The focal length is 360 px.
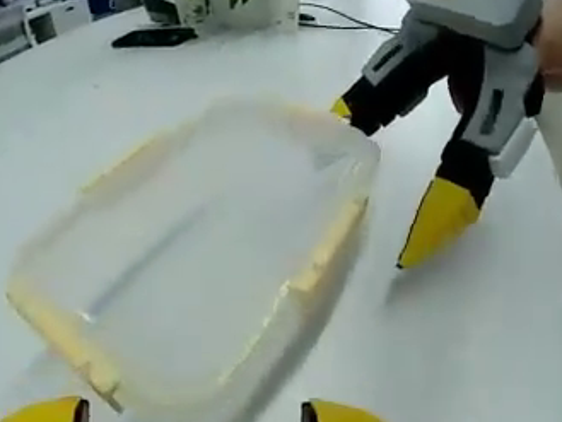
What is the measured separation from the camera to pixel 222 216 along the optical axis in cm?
24.3

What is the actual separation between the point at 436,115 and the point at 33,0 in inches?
184.29

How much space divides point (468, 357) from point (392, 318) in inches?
2.05

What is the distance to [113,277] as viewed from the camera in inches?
7.76

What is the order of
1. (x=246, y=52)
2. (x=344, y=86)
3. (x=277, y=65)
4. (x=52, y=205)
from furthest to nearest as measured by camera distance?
1. (x=246, y=52)
2. (x=277, y=65)
3. (x=344, y=86)
4. (x=52, y=205)

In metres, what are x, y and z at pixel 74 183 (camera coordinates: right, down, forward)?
(-0.172, -0.026, 0.269)

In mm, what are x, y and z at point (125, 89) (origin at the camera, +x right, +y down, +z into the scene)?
(-198, -166, 429)

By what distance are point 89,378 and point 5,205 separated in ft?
0.800

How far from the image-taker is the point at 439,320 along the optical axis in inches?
7.35

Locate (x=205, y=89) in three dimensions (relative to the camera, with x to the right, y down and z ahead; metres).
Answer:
(-0.085, -0.148, 0.414)

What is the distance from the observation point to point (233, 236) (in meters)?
0.229

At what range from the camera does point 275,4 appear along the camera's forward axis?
623 mm

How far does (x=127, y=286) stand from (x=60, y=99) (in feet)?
1.228

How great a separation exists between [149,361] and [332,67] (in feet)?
1.490

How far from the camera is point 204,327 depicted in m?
0.177

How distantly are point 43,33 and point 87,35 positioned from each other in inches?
96.54

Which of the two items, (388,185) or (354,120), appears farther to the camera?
(388,185)

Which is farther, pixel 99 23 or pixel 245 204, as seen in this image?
pixel 99 23

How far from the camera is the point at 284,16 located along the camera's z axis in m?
0.642

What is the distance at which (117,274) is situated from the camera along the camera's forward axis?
0.199 metres

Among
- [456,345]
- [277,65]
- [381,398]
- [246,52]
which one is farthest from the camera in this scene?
[246,52]

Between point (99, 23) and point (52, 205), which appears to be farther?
point (99, 23)

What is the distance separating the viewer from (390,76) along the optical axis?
0.207 metres
